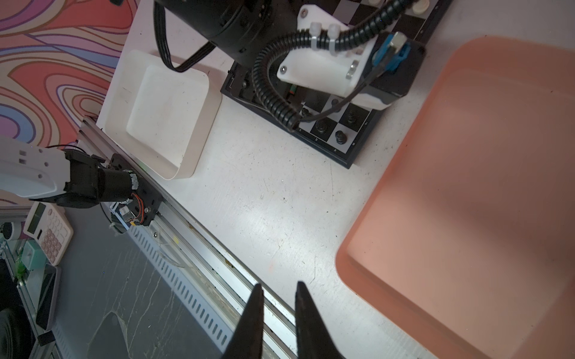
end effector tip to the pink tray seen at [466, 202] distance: 23.7 cm.
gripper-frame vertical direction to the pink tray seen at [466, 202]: Down.
